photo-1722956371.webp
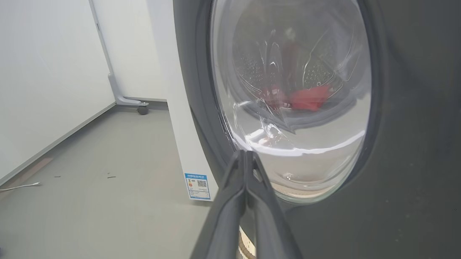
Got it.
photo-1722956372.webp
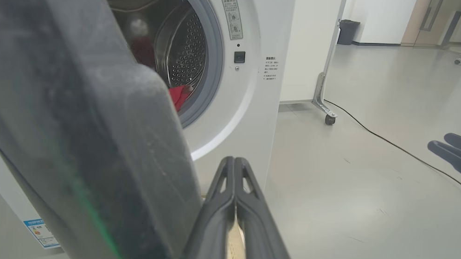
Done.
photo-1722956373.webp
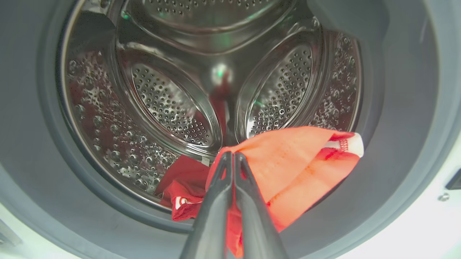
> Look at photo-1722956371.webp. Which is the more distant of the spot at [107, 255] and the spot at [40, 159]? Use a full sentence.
Of the spot at [107, 255] and the spot at [40, 159], the one with the larger depth is the spot at [40, 159].
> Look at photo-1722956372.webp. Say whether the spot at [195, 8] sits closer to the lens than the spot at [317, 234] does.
Yes
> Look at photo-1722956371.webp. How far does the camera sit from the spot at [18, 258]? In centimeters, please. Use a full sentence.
The depth of the spot at [18, 258] is 41 cm.
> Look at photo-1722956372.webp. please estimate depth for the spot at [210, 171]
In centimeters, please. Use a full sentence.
The spot at [210, 171] lies at roughly 53 cm from the camera.
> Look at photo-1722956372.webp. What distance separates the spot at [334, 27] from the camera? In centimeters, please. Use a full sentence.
The camera is separated from the spot at [334, 27] by 107 cm.
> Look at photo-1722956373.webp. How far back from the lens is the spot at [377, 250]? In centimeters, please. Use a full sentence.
From where the picture was taken, the spot at [377, 250] is about 17 cm away.
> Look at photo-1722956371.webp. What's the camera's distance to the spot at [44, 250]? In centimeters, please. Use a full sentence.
Looking through the camera, the spot at [44, 250] is about 43 cm away.
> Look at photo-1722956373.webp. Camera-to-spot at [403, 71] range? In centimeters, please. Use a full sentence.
From the lens, the spot at [403, 71] is about 10 cm away.
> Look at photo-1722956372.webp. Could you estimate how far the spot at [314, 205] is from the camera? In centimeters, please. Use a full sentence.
Along the camera's viewing axis, the spot at [314, 205] is 78 cm out.
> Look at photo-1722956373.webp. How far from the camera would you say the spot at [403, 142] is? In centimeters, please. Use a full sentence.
The picture puts the spot at [403, 142] at a depth of 11 cm.
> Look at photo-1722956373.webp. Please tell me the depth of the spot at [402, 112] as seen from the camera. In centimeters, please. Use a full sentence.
The range from the camera to the spot at [402, 112] is 11 cm.
